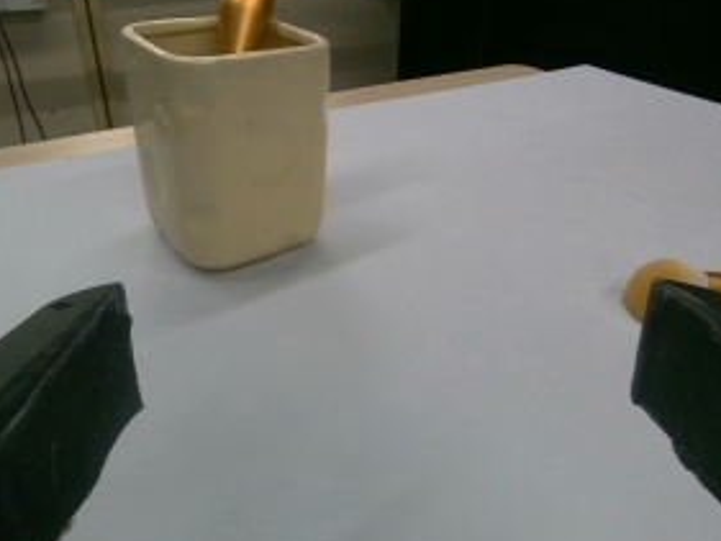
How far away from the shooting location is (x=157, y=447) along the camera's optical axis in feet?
0.645

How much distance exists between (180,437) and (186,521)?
3.4cm

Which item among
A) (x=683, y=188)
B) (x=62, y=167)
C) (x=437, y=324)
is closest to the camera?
(x=437, y=324)

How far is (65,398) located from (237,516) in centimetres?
12.6

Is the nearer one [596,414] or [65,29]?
[596,414]

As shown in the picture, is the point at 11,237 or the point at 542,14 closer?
the point at 11,237

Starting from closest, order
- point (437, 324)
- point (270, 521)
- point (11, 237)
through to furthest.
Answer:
point (270, 521)
point (437, 324)
point (11, 237)

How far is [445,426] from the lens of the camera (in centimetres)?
21.5

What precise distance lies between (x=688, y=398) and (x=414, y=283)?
213mm

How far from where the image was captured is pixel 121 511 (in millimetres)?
176

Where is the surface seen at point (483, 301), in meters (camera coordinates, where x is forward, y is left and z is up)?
(0.283, -0.061, -0.015)

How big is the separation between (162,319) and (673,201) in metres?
0.345

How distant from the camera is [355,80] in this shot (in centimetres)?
191.3

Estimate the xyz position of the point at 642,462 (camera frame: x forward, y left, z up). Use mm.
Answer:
(209, -103, -71)

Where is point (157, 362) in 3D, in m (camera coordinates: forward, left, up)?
(0.232, 0.086, -0.039)

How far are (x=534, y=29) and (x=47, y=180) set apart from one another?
4.215ft

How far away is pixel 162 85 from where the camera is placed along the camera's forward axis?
0.231 meters

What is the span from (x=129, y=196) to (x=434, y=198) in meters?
0.199

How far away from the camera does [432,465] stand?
20.0 cm

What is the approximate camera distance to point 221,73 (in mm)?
226

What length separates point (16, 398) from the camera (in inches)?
2.35

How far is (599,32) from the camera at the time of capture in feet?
3.934

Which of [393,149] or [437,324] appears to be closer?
[437,324]
